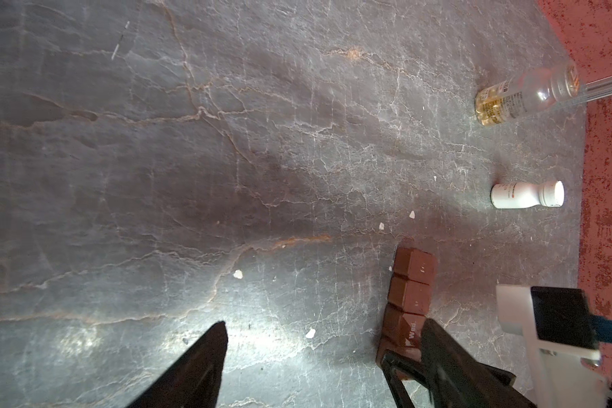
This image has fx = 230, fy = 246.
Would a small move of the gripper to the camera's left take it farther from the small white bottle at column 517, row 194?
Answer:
yes
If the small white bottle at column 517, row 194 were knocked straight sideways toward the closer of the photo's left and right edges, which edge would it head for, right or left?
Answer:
right
